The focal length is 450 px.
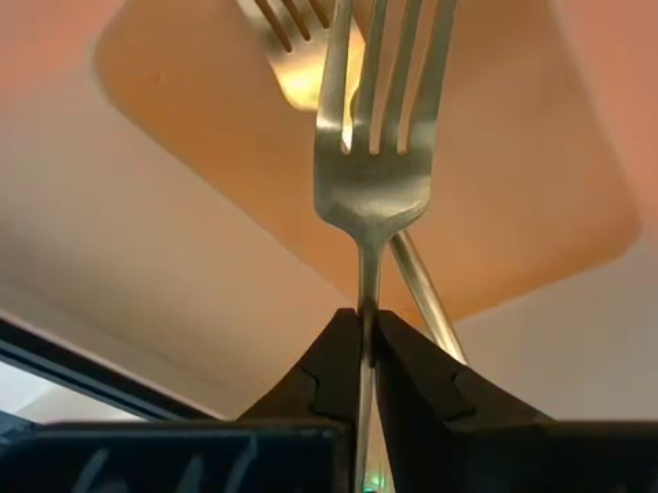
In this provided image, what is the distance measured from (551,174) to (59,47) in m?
0.147

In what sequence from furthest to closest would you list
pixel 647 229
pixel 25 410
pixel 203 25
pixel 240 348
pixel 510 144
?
pixel 25 410 → pixel 240 348 → pixel 647 229 → pixel 510 144 → pixel 203 25

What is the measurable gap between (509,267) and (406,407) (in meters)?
0.114

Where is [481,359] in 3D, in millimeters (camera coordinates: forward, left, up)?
(215, -74, -55)

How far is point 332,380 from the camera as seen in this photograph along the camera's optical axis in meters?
0.069

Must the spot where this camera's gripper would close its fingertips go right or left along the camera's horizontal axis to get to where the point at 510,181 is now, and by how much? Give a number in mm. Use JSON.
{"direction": "right", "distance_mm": 49}

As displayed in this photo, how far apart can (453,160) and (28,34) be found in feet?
0.403

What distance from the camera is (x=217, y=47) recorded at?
116 millimetres

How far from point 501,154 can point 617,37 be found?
4.0 cm

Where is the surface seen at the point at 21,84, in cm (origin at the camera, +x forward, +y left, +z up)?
(12.4, 8.7, 4.6)

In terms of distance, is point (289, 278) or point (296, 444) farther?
point (289, 278)

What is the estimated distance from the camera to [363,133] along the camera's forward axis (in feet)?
0.314

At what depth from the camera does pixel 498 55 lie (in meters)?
0.114

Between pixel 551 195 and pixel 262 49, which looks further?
pixel 551 195

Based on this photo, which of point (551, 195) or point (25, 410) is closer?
point (551, 195)

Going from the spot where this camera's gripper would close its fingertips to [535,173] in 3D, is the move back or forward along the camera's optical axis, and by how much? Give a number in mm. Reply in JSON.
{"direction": "forward", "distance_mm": 30}

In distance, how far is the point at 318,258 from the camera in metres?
0.171

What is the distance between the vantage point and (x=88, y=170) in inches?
5.69

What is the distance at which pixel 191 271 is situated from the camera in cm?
17.8

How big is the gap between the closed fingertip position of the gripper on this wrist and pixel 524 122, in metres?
0.075

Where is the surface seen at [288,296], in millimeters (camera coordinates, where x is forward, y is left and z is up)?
(188, 17, -21)

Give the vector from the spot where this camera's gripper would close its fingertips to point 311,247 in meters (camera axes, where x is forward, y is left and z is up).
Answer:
(0.058, 0.016, 0.020)

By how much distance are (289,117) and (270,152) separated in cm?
1.4

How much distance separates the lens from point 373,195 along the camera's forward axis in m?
0.096

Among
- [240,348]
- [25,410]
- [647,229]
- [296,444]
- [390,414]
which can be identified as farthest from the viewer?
[25,410]

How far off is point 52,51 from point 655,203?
0.188 metres

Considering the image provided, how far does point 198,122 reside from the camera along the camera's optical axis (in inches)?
5.19
